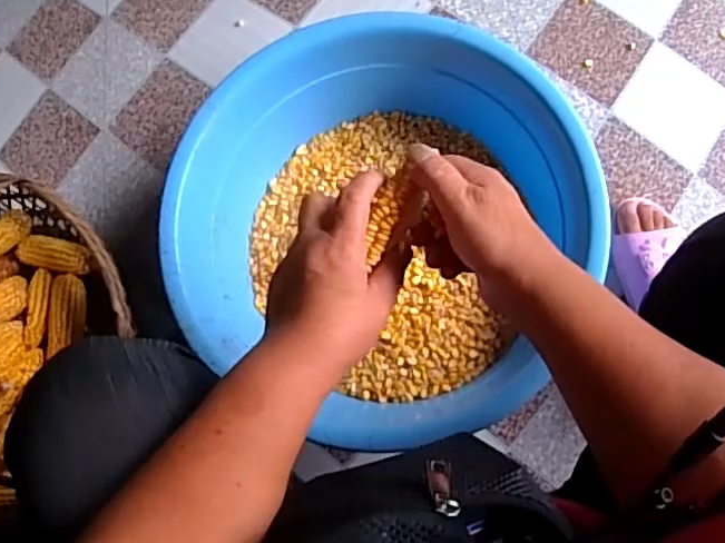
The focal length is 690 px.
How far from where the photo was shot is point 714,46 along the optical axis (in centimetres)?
82.2

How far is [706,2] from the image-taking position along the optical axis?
833mm

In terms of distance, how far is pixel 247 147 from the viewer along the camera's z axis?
0.766m

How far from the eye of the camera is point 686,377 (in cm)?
32.6

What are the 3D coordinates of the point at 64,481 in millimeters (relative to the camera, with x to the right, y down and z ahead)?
(-175, 126, 365)

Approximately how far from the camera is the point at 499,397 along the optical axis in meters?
0.670

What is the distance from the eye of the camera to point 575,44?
0.851 meters

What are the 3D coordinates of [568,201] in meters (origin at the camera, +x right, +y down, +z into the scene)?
(0.214, -0.071, 0.686)

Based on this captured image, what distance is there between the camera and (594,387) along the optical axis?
13.93 inches

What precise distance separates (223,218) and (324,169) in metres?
0.138

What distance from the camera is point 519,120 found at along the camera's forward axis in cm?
70.3

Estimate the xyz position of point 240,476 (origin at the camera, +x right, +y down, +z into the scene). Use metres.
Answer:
(-0.065, 0.111, 0.355)

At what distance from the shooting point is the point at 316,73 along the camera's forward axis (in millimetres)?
720
